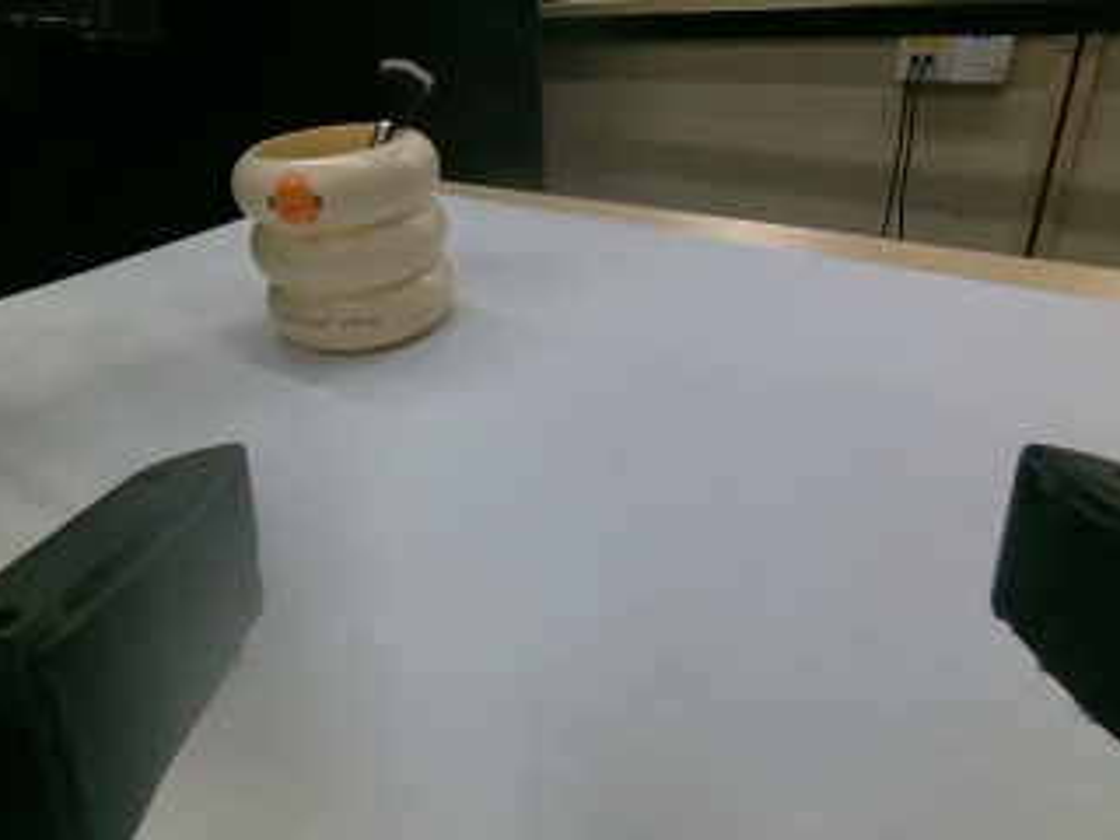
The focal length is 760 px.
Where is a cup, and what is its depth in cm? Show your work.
Location: (330, 190)
Edge pixels: (254, 250), (445, 224)
Span in pixels = √((445 - 254)² + (250 - 224)²) = 193 px
True span ≈ 9.5 cm
Depth = focal length × true span / span in pixels = 760 × 9.5 / 193 = 37.4 cm
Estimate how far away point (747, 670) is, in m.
0.207
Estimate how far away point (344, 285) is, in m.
0.370
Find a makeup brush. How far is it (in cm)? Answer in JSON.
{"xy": [404, 78], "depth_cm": 38.8}
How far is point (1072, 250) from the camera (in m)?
1.337
